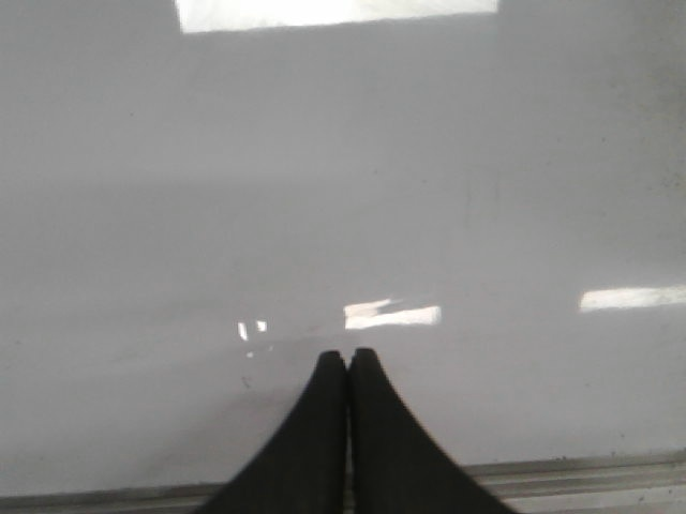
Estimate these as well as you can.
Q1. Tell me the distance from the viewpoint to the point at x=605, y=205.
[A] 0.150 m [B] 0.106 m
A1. [A]

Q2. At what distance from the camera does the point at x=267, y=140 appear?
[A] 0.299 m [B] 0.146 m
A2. [B]

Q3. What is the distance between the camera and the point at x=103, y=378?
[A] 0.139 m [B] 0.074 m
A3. [A]

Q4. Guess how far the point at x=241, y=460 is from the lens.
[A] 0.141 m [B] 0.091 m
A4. [A]

